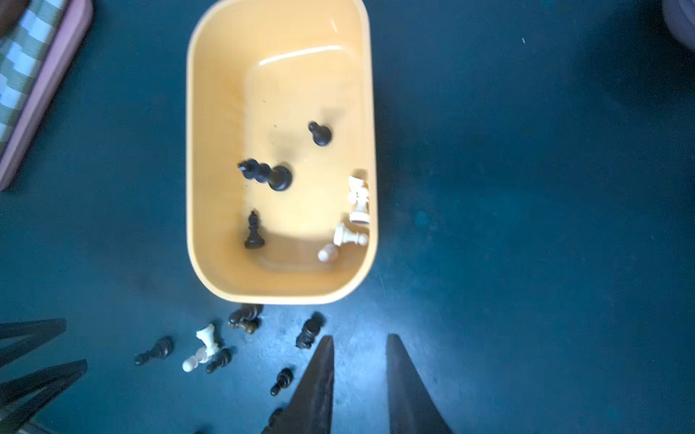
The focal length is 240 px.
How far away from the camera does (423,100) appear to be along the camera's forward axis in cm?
24.6

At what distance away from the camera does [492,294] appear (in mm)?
224

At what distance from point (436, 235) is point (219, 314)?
25.4 cm

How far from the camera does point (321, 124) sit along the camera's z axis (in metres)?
0.26

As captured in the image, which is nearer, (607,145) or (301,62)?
(607,145)

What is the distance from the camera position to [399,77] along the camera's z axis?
0.25m

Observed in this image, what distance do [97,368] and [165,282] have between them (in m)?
0.14

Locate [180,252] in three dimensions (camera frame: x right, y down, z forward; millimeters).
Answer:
(-207, 44, 296)

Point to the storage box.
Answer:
[210,150]

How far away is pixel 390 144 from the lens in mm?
251

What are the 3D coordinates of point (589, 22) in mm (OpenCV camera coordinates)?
(217, -162, 220)

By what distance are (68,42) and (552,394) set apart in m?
0.68

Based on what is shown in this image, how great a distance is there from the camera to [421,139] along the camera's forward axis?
9.63 inches

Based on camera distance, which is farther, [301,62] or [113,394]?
[113,394]

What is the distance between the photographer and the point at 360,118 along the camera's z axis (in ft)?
0.84

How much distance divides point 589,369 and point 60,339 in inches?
23.75

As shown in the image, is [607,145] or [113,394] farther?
[113,394]

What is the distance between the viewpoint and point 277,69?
0.27 metres
